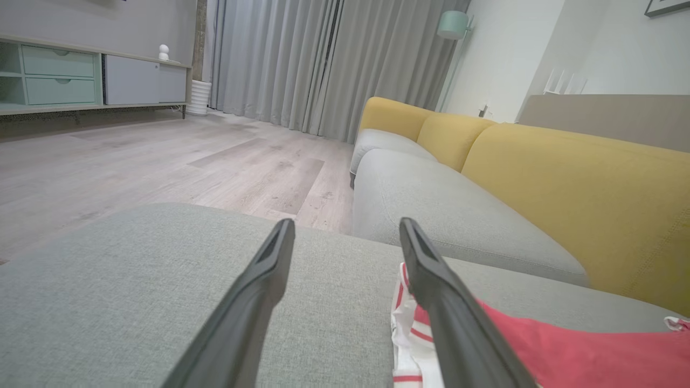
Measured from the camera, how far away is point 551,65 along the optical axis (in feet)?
5.172

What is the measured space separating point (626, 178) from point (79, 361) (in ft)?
3.462

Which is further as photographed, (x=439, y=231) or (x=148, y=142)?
(x=148, y=142)

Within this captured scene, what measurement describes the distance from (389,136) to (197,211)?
83.36 inches

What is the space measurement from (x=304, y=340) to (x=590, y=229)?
0.880 meters

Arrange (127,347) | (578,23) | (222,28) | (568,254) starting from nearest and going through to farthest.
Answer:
(127,347), (568,254), (578,23), (222,28)

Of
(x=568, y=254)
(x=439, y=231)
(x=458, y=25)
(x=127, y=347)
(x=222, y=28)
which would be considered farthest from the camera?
(x=222, y=28)

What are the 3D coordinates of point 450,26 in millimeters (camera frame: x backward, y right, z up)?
(-2688, 1102, 1868)

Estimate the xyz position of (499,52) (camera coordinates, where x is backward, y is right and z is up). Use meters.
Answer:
(-2.118, 1.280, 1.264)

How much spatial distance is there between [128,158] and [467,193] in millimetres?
1685

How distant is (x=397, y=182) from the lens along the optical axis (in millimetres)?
882

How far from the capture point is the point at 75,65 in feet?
4.633

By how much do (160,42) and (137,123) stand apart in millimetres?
954

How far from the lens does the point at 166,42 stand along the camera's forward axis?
8.140 ft

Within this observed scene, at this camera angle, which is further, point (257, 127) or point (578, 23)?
point (257, 127)

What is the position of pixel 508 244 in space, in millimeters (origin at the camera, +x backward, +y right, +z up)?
(-631, 397, -94)

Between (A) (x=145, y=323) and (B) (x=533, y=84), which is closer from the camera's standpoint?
(A) (x=145, y=323)

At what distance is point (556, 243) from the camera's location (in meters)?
0.728

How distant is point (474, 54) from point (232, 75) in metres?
2.880

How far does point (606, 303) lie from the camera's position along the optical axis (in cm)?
41.4

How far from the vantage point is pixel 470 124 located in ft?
5.538

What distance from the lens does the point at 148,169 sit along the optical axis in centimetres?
132.7

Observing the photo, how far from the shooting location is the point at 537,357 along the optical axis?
0.232 m
